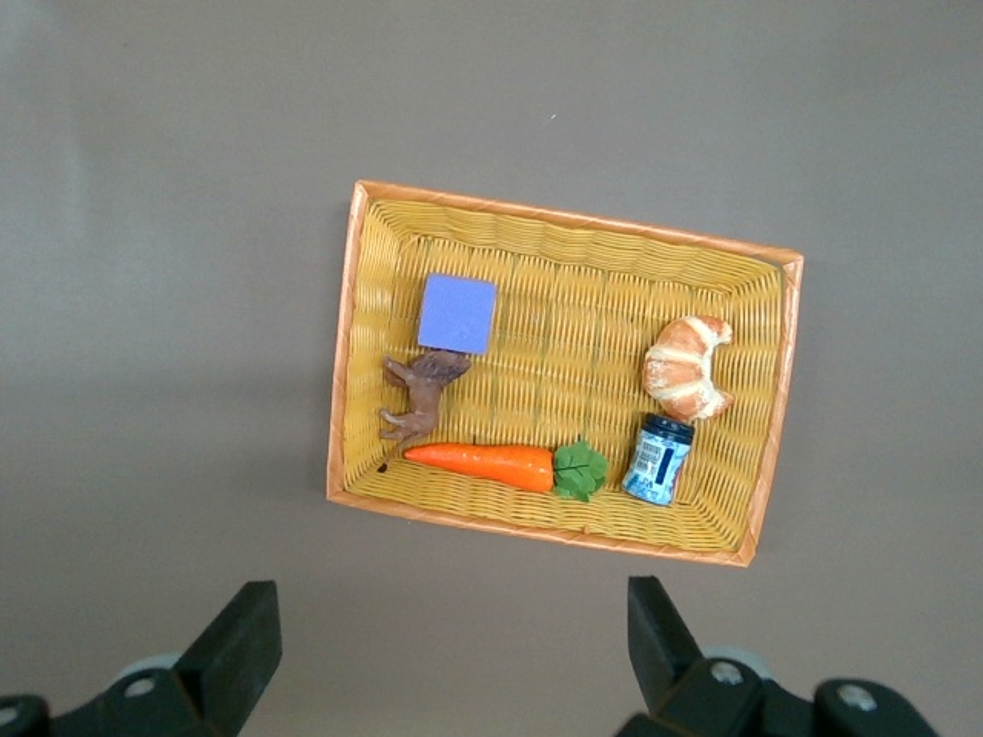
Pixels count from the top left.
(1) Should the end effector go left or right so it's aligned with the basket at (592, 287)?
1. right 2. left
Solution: 1
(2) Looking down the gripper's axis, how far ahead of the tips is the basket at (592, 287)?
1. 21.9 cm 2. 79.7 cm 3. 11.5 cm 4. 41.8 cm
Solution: 4
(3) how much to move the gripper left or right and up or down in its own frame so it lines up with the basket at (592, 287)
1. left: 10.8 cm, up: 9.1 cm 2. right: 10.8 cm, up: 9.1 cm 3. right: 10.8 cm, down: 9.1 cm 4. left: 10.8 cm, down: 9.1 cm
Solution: 2
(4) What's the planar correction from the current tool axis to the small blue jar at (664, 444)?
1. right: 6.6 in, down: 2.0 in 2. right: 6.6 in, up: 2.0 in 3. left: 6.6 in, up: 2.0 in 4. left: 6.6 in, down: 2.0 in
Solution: 1
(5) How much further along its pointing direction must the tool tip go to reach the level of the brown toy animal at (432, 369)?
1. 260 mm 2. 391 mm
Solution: 2
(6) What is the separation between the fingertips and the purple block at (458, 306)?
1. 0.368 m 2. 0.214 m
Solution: 1
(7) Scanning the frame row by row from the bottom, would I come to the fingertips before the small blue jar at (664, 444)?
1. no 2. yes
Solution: 2
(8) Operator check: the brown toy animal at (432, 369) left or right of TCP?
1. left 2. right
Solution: 1
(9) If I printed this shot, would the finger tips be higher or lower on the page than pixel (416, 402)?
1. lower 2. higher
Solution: 1
